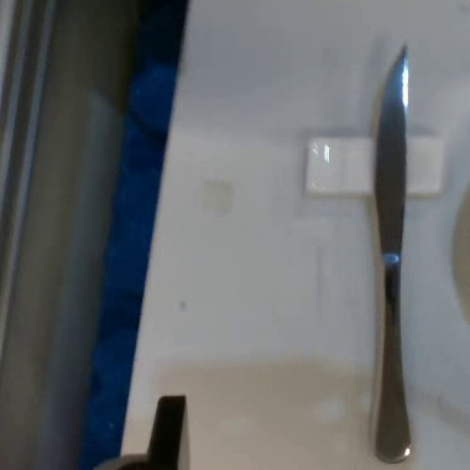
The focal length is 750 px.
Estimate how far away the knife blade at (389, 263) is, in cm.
42.0
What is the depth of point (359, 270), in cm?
42.9
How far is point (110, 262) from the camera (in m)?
0.719
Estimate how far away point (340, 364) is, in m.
0.432
